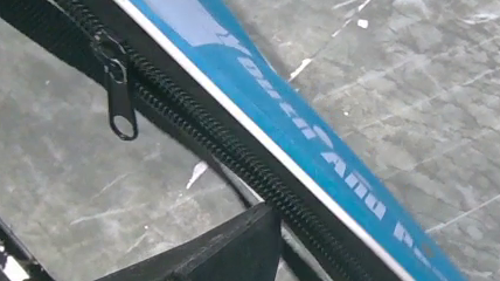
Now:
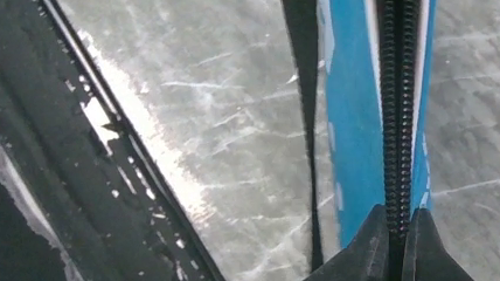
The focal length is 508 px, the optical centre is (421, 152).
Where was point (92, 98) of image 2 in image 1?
[8, 257]
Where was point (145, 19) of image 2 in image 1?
[42, 164]
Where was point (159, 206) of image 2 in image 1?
out of view
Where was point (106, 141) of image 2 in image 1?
out of view
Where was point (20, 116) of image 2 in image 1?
out of view
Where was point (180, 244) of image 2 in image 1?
out of view
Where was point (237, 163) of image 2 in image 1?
out of view
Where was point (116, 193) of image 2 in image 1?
out of view
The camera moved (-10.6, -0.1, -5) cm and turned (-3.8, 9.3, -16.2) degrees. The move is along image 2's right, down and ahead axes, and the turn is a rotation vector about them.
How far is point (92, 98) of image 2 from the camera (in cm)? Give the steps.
Same point in image 1: (8, 257)
Lens distortion: too large to triangulate
Depth ≈ 32.6 cm
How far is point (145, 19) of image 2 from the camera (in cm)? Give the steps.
Same point in image 1: (42, 164)
Lens distortion: too large to triangulate
Depth ≈ 33.6 cm
